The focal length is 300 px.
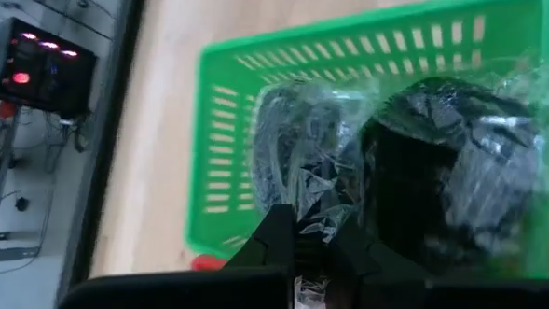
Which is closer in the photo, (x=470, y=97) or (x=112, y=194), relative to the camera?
(x=470, y=97)

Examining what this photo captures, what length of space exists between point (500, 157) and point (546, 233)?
2.5 cm

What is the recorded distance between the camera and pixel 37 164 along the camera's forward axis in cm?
231.3

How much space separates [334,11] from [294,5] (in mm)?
35

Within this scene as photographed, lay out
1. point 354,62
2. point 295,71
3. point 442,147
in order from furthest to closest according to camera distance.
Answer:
1. point 295,71
2. point 354,62
3. point 442,147

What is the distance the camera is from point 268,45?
6.37 inches

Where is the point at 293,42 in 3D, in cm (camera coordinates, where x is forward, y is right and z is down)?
(15.5, 1.0, -5.7)

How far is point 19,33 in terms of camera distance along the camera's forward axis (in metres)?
1.886

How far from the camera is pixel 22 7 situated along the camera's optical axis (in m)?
2.879

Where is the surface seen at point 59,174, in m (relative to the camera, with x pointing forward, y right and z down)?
(2.114, -1.513, 0.138)

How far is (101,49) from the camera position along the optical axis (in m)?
2.209

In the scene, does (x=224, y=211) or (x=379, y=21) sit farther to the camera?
(x=224, y=211)

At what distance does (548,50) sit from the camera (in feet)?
0.310

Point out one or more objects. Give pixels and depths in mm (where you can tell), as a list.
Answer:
- round dark grey disc (447, 170): 100 mm
- crumpled clear wrapper (309, 228)

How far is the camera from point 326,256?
0.081 metres

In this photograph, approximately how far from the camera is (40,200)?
7.147 feet
